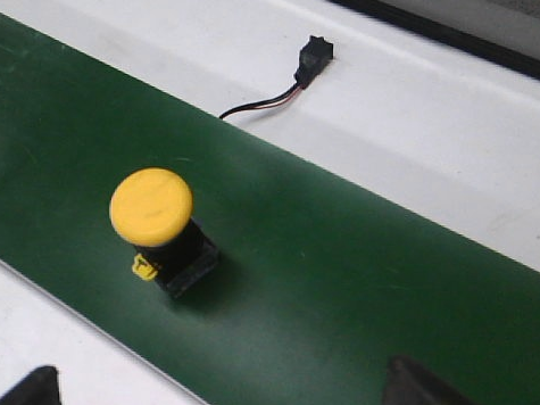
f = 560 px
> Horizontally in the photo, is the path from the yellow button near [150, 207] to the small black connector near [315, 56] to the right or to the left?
Right.
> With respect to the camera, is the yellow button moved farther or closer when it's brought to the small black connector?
Farther.
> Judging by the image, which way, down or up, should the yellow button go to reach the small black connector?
Up.
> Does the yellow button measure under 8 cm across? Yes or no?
Yes.
